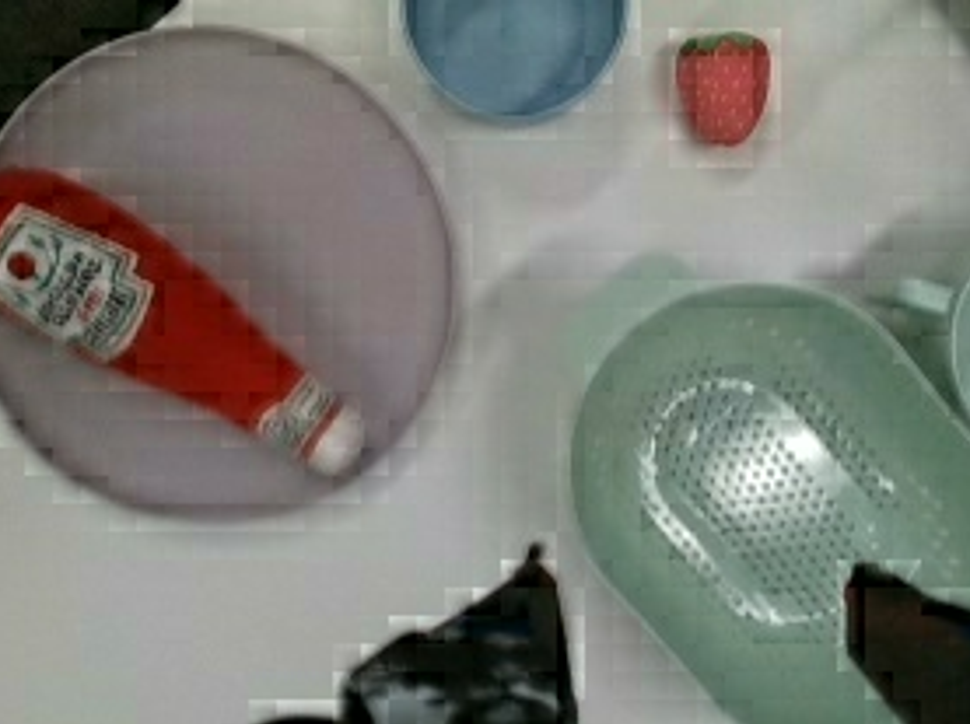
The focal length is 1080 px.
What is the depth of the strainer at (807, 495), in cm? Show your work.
True size: about 17.3 cm
Edges: (655, 630), (931, 387)
Apparent size = sqrt((931 - 655)^2 + (630 - 387)^2) = 368 px
Depth = focal length * true size / apparent size = 1080 * 17.3 / 368 = 50.8 cm
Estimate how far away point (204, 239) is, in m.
0.55
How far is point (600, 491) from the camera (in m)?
0.53
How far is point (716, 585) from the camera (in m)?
0.54
